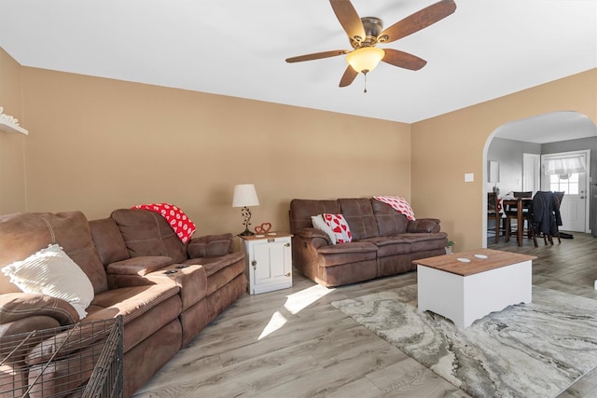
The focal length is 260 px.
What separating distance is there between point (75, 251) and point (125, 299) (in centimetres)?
63

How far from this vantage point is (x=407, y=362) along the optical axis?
5.71 feet

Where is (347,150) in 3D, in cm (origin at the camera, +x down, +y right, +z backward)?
(-84, 85, -457)

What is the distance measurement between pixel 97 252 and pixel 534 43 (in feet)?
13.9

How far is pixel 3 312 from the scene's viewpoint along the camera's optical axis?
108 centimetres

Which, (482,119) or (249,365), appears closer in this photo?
(249,365)

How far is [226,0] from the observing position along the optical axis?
1.84 meters

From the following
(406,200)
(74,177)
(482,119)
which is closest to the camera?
(74,177)

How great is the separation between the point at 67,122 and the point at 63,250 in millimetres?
1778

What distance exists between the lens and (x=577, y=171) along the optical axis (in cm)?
654

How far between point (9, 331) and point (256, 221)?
2820 mm

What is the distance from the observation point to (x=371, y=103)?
13.3ft

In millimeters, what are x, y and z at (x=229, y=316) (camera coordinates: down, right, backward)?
(1096, -648, -2459)

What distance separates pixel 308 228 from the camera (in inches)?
136

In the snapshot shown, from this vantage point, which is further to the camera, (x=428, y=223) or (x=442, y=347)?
(x=428, y=223)

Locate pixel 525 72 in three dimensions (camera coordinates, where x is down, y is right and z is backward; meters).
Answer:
(-1.46, 2.61, -3.03)

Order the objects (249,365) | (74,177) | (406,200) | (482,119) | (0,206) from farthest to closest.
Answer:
(406,200), (482,119), (74,177), (0,206), (249,365)

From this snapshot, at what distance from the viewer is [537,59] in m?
2.74

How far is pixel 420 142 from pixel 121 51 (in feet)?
15.6

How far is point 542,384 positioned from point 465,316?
0.62m

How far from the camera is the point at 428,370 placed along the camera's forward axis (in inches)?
65.1

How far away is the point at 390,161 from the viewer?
5020mm

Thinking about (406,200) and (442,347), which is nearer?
(442,347)
